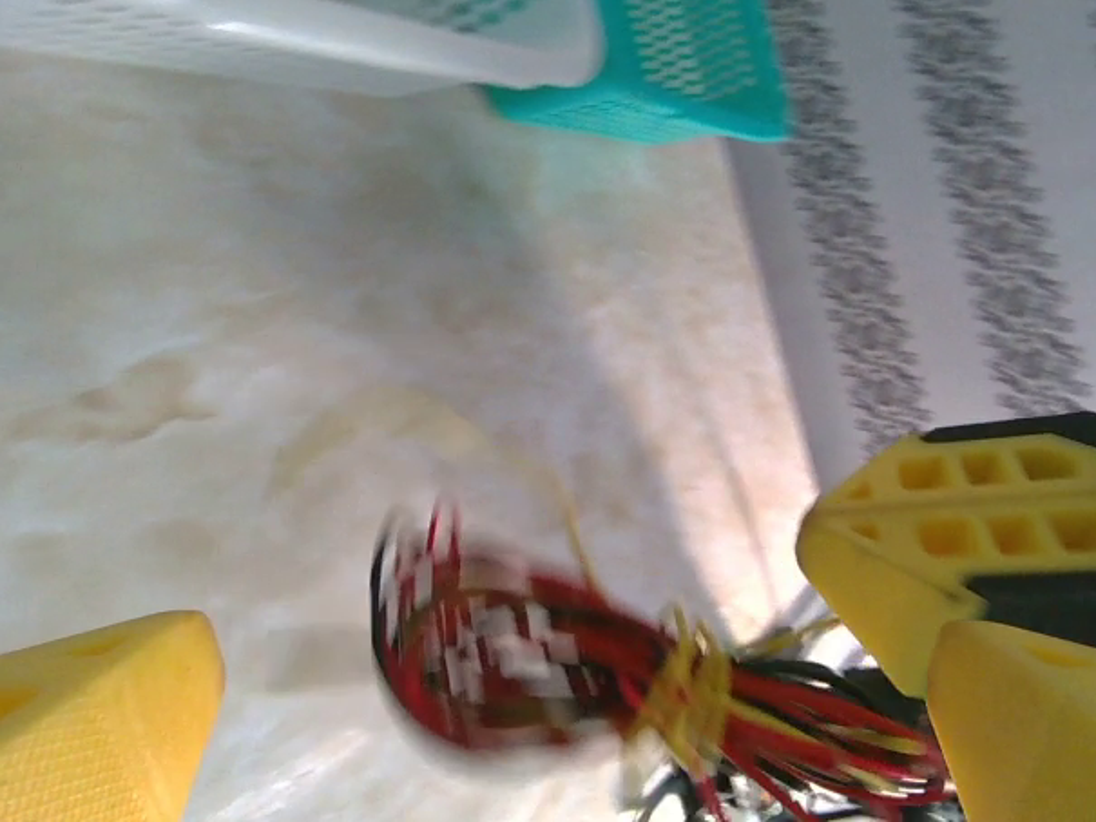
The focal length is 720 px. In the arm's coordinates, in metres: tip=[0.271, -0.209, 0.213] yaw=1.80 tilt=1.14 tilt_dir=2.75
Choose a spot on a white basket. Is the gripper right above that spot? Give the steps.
White basket: at (372, 24)
Spot straight below the gripper: (46, 657)
Gap right in the image ≈ 0.010 m
Gap up in the image ≈ 0.184 m
Image right, in the arm's axes = (cos(yaw), sin(yaw)) = (cos(1.80), sin(1.80)) = (-0.227, 0.974)
Image up, in the arm's axes = (-sin(yaw), cos(yaw)) = (-0.974, -0.227)
Move = gap right × image right + gap up × image up = 0.010 × (-0.227, 0.974) + 0.184 × (-0.974, -0.227) = (-0.181, -0.032) m
Target = tip + move = (0.271, -0.209) + (-0.181, -0.032) = (0.090, -0.241) m
Distance to move = √((-0.181)² + (-0.032)²) = 0.184 m
Lined up (within 0.02 m)? 0.184 ≥ 0.02, so no
